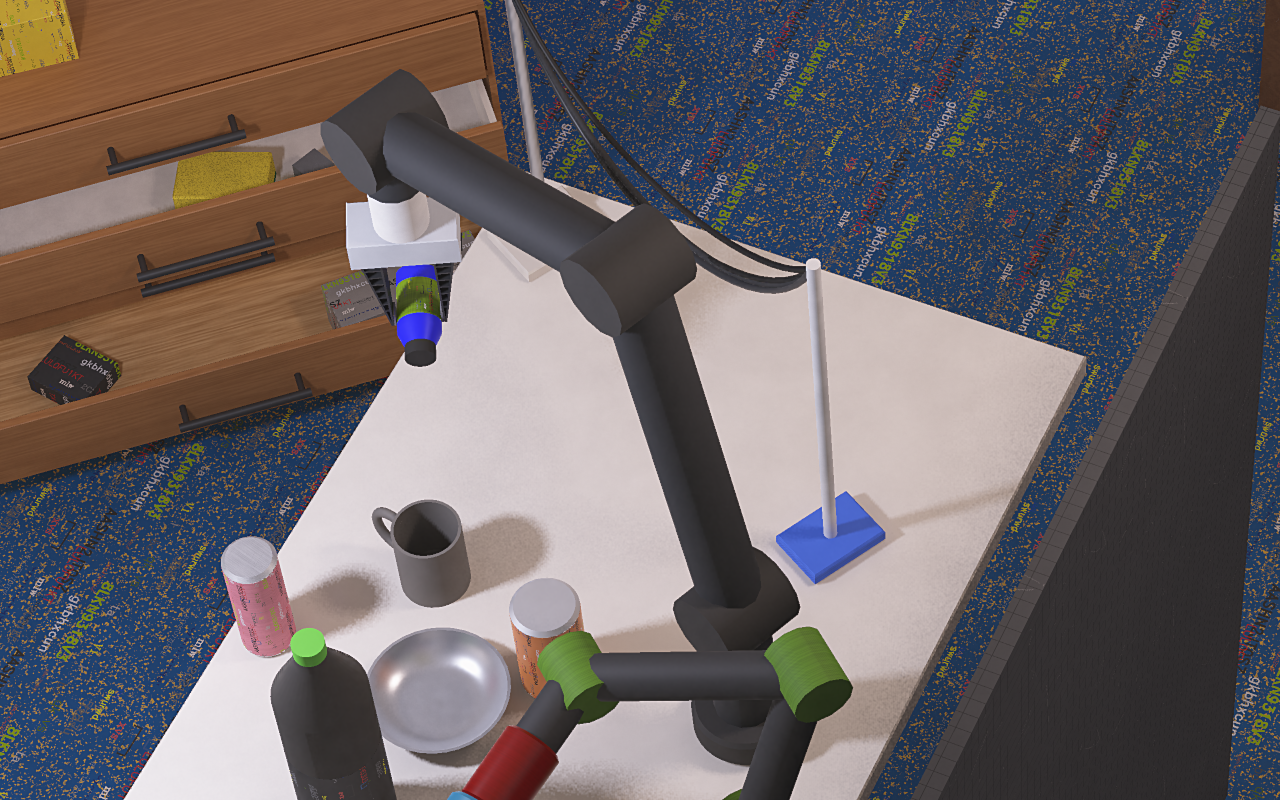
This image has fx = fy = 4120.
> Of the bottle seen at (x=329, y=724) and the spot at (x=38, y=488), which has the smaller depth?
The bottle seen at (x=329, y=724).
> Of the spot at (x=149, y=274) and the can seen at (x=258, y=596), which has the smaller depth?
The can seen at (x=258, y=596).
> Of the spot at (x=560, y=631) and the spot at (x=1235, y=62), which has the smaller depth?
The spot at (x=560, y=631).
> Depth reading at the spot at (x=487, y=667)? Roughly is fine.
3.9 m.
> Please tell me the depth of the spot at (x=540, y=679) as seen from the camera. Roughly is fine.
3.8 m.
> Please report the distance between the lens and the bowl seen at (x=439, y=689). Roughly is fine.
3.9 m.
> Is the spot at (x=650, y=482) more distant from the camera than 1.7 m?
Yes.
